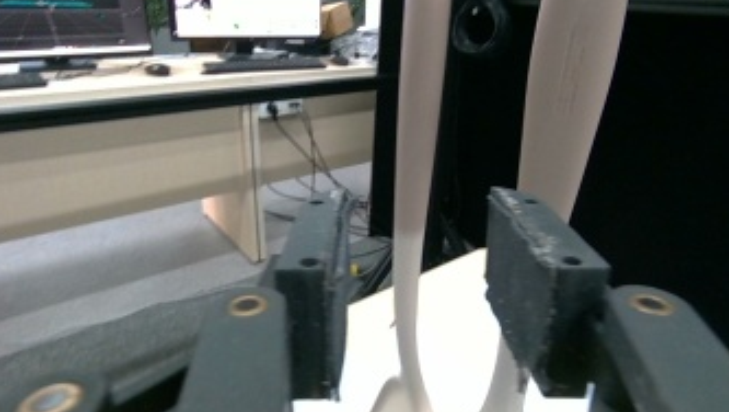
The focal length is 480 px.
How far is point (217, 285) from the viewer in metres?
1.624

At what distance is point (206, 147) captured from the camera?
1506 millimetres

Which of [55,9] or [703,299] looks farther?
[55,9]

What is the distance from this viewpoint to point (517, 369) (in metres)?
0.191

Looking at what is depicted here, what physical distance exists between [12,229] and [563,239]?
1.537 m

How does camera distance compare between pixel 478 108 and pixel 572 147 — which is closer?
pixel 572 147

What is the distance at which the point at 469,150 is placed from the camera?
148.9cm

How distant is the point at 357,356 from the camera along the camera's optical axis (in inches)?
20.42

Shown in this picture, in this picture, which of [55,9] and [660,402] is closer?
[660,402]

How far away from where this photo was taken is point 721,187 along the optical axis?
100.0 cm

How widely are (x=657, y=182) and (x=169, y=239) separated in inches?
66.07

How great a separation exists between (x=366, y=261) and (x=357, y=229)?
217 millimetres

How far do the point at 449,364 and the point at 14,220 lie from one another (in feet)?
4.184

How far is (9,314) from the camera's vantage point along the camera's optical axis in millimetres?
1448

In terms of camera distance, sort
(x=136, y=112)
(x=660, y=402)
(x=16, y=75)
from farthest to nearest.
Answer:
(x=16, y=75) → (x=136, y=112) → (x=660, y=402)

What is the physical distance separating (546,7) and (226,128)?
4.858 ft

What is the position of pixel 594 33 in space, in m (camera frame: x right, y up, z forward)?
(0.065, 0.048, 0.129)

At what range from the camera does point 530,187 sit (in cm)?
15.4

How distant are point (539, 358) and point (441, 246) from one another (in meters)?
1.519

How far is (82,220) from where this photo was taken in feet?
4.501

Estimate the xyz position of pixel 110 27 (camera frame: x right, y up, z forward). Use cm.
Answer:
(-80.7, 56.9, 150.5)

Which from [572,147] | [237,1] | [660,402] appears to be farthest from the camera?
[237,1]

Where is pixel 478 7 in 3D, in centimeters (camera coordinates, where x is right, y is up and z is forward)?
(30.2, 52.6, 123.1)
